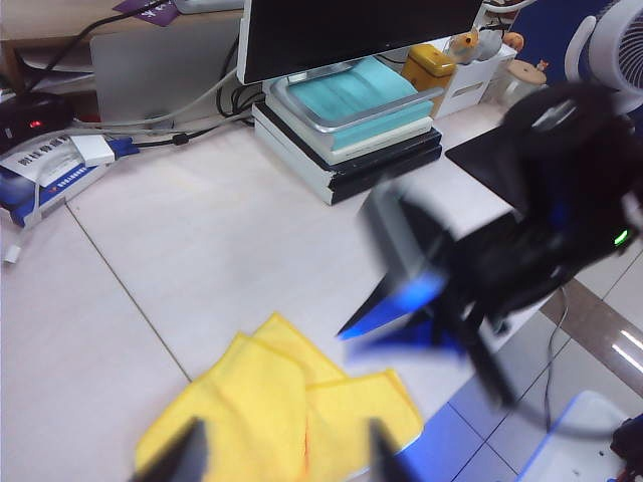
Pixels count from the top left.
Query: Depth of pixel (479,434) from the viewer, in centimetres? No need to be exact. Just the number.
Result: 137
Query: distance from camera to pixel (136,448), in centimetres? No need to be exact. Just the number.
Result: 43
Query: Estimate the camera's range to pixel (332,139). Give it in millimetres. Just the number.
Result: 690
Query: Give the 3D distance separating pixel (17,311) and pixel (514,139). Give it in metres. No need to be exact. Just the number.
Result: 0.52
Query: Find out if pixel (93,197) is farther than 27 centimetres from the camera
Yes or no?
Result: yes
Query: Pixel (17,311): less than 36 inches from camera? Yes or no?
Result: yes
